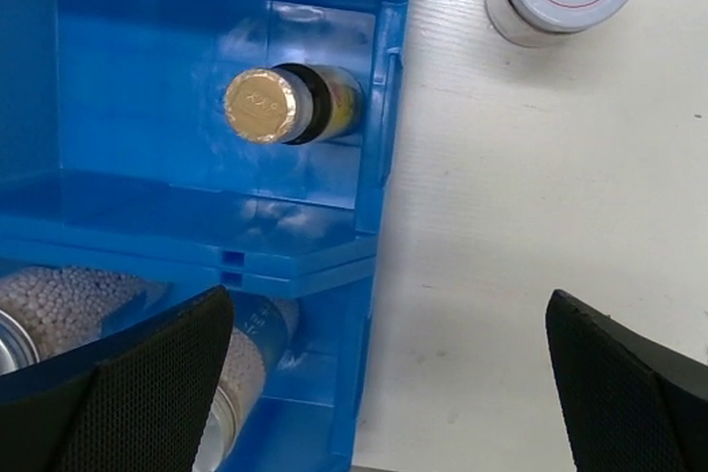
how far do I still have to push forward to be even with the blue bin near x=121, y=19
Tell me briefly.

Approx. 9.3 inches.

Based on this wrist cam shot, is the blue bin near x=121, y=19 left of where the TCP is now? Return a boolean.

true

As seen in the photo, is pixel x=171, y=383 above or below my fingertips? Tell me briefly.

In the photo, pixel x=171, y=383 is below the fingertips.

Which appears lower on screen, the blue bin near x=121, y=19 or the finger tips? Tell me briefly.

In the image, the finger tips appear lower than the blue bin near x=121, y=19.

